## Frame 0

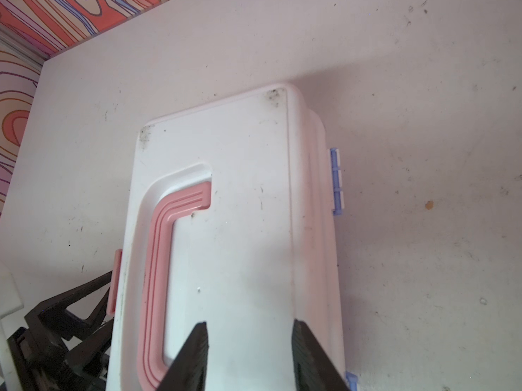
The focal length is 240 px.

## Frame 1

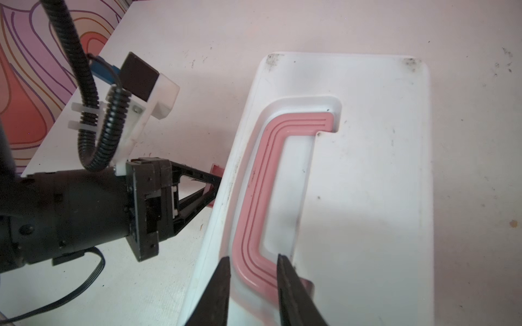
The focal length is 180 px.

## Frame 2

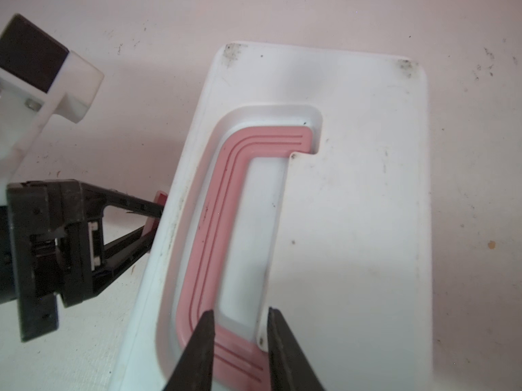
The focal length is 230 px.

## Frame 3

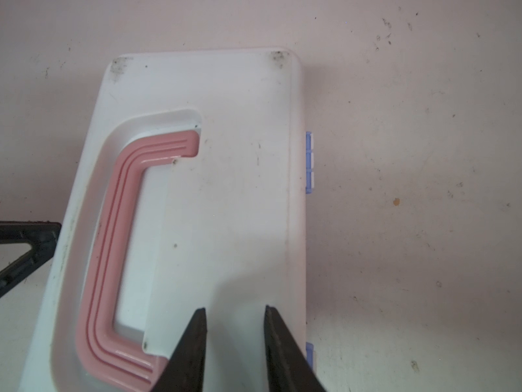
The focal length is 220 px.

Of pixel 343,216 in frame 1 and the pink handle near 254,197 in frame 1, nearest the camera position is pixel 343,216 in frame 1.
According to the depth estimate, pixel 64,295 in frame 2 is 0.111 meters from the camera.
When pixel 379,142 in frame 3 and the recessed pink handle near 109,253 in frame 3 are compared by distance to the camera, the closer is the recessed pink handle near 109,253 in frame 3.
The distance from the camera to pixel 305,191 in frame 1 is 0.129 meters.
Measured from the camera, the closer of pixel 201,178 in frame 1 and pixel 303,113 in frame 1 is pixel 303,113 in frame 1.
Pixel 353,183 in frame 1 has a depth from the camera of 0.120 meters.
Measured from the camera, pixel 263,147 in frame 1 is 0.153 meters away.
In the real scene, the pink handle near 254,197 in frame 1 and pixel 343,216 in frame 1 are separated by 0.062 meters, point to point.
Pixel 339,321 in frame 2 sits 0.108 meters from the camera.
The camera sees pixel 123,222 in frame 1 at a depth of 0.138 meters.
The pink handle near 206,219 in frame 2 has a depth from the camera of 0.135 meters.
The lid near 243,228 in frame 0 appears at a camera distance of 0.139 meters.
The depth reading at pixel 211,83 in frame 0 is 0.354 meters.
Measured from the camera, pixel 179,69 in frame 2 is 0.316 meters away.
